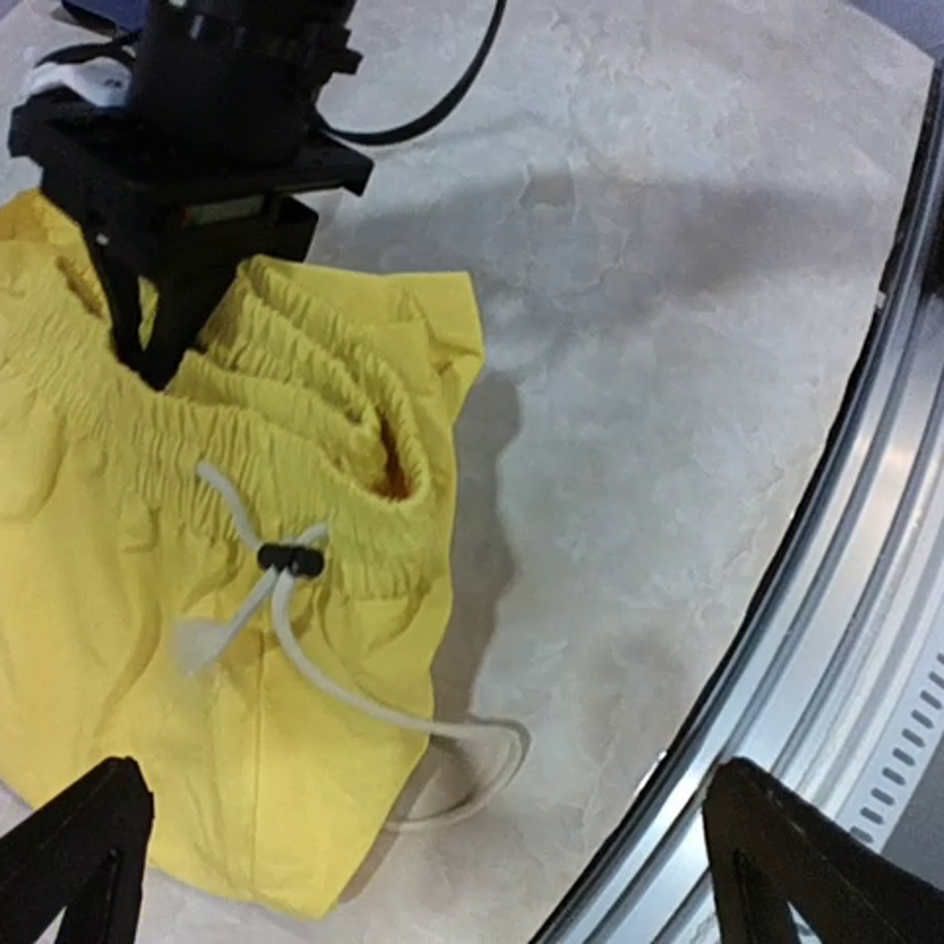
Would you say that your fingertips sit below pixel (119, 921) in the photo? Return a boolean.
False.
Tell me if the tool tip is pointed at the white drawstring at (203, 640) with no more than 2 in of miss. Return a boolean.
false
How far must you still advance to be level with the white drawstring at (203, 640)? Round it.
Still 12 cm.
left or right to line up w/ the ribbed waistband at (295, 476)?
For the ribbed waistband at (295, 476), it's left.
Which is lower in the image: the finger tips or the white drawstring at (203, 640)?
In the image, the finger tips appear lower than the white drawstring at (203, 640).
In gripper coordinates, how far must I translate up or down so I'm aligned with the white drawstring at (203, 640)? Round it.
Move the gripper 7 cm down.
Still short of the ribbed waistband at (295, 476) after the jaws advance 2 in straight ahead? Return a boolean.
true
